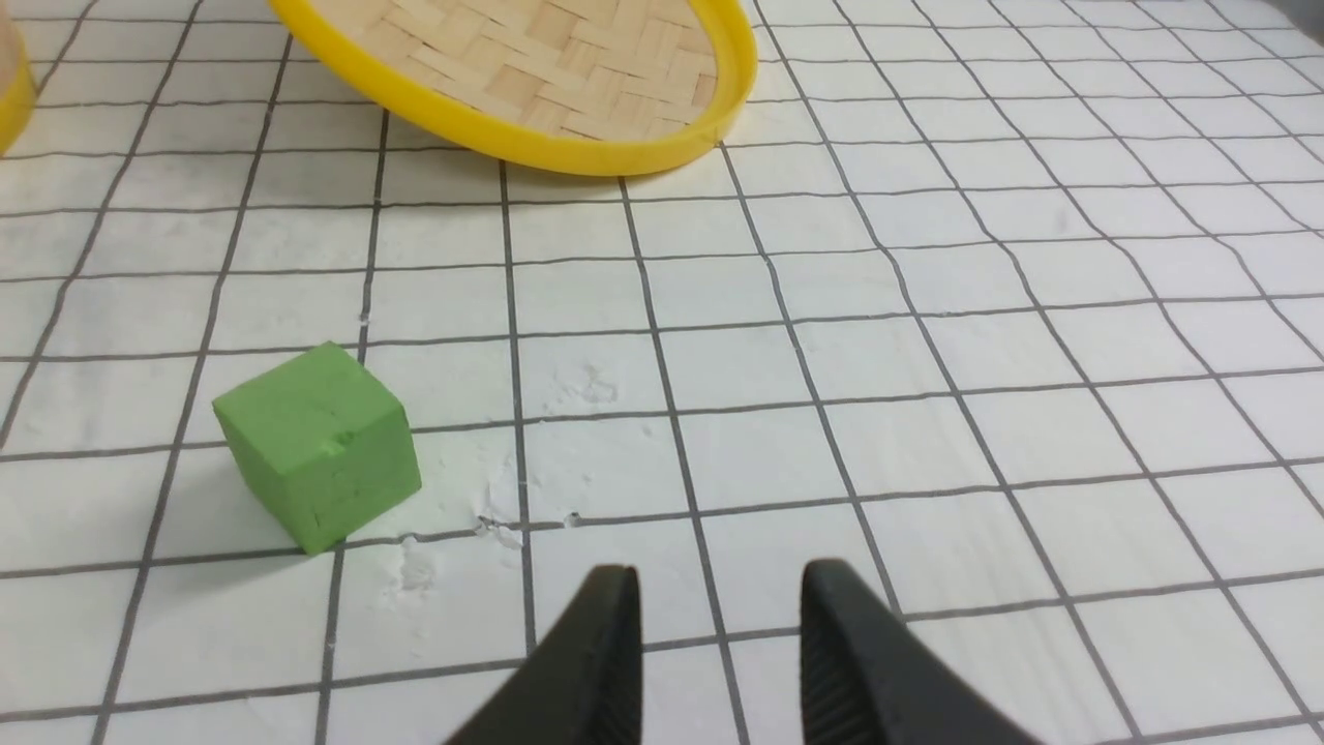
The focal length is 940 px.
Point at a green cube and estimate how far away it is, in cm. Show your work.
Position in the image: (316, 447)
Edges: (274, 367), (373, 519)
Apparent size = sqrt((373 - 274)^2 + (519 - 367)^2) = 181 px
Physical size: about 4.7 cm
Distance from the camera = focal length * physical size / apparent size = 940 * 4.7 / 181 = 24.4 cm
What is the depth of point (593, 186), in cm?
37.9
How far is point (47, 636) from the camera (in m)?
0.224
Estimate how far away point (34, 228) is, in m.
0.333
